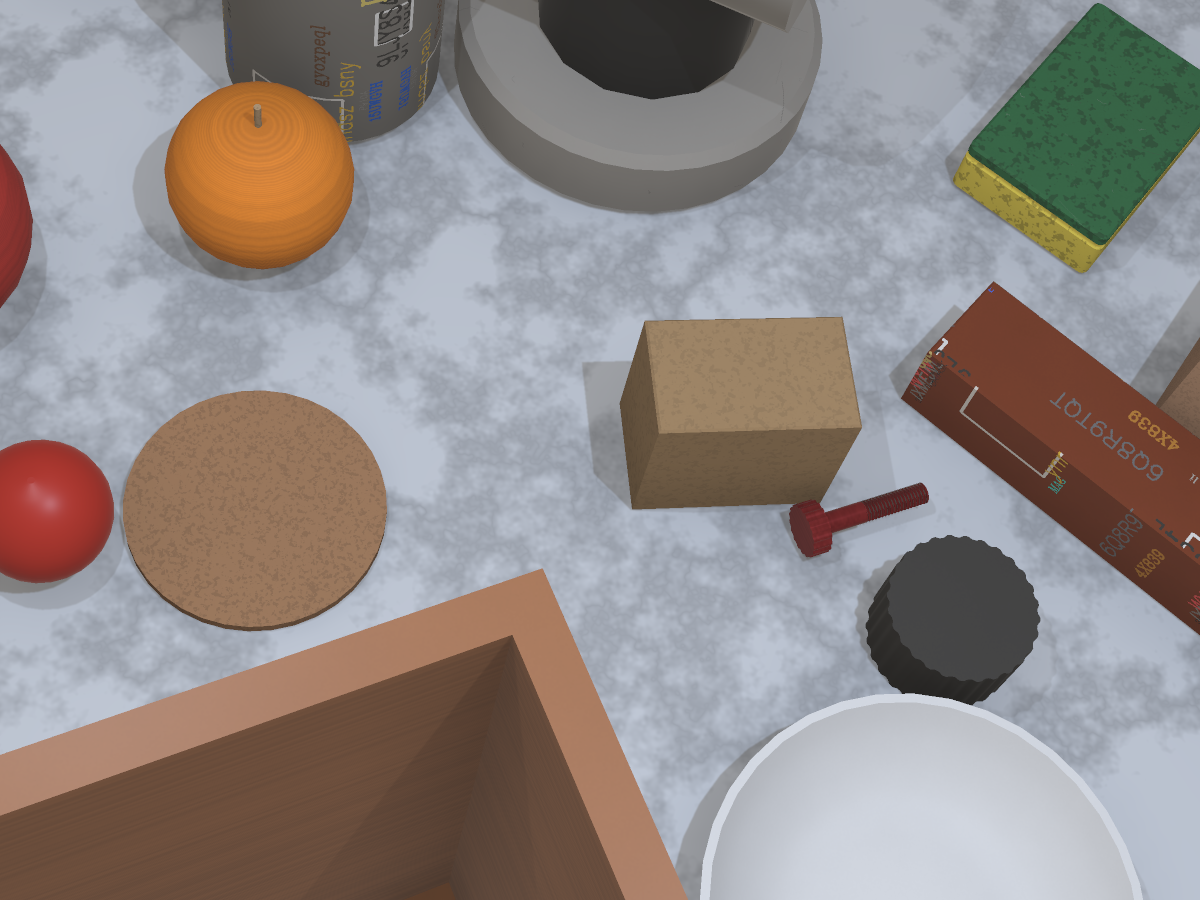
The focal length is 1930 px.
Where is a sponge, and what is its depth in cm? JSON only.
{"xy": [1085, 137], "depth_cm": 74.4}
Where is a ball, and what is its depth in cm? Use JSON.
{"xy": [51, 511], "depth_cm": 60.2}
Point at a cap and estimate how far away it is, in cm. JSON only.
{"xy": [952, 620], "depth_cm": 64.3}
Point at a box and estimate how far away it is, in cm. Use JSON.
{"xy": [738, 411], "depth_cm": 63.1}
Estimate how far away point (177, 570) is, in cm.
64.0
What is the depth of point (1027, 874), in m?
0.63
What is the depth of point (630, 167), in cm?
70.4
